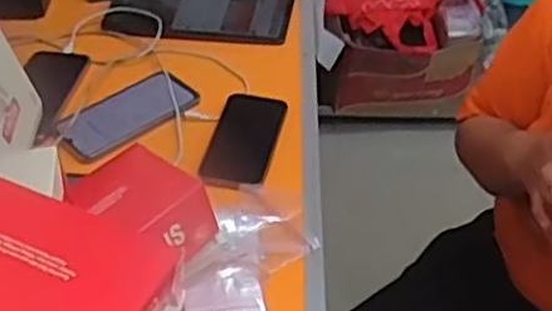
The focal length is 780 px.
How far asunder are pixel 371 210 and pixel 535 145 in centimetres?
161.8

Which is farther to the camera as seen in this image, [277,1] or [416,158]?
[416,158]

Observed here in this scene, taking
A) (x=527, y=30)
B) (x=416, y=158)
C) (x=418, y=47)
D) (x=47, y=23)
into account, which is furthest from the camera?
(x=416, y=158)

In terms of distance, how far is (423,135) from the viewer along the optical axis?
227.3 centimetres

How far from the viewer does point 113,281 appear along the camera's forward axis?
0.48 meters

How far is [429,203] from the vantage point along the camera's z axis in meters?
2.34

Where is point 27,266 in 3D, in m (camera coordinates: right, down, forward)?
(-0.157, 0.070, 0.480)

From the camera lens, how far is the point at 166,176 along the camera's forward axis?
71.9 centimetres

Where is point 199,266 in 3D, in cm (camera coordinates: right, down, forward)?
(-7.3, 10.5, 73.3)

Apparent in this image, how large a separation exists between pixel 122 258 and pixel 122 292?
0.087 ft

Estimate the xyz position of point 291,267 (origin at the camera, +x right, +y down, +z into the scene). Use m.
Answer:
(0.014, 0.107, 0.740)

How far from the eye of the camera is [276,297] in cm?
71.0

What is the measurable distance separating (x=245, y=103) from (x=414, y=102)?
3.950 ft

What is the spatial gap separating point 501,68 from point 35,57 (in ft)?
1.89

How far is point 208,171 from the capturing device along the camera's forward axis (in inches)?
32.98

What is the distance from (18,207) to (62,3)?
643mm

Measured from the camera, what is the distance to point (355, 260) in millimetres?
2439

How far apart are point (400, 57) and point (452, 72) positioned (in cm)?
14.9

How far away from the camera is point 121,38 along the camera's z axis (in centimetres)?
100.4

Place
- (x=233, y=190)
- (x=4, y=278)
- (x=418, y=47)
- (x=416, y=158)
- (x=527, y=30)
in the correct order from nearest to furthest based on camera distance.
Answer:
(x=4, y=278)
(x=233, y=190)
(x=527, y=30)
(x=418, y=47)
(x=416, y=158)

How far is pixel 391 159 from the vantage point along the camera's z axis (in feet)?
7.66

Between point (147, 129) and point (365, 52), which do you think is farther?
point (365, 52)

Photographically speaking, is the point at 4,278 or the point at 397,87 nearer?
the point at 4,278
